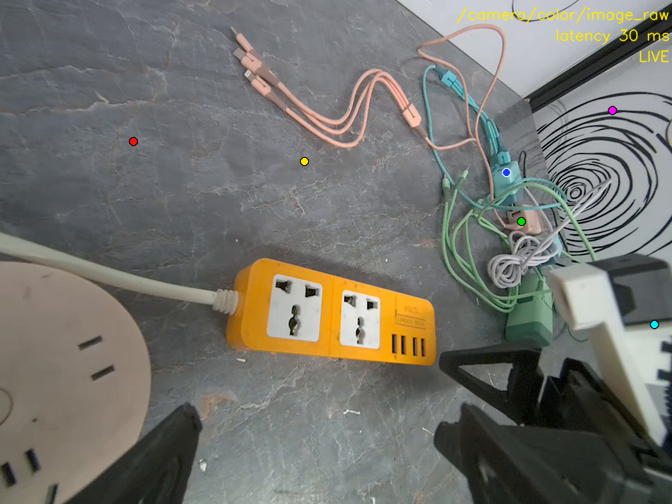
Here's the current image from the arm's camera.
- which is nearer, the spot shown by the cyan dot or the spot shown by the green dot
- The spot shown by the cyan dot.
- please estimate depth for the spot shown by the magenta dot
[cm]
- Approximately 56 centimeters.
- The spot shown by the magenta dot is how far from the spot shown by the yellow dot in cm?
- Approximately 67 centimeters.
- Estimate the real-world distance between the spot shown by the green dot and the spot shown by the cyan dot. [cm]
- Approximately 29 centimeters.
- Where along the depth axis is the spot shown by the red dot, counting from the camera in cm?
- Approximately 17 centimeters.
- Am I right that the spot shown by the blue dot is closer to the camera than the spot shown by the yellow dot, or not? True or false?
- False.
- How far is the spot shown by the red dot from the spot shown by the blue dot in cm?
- Approximately 42 centimeters.
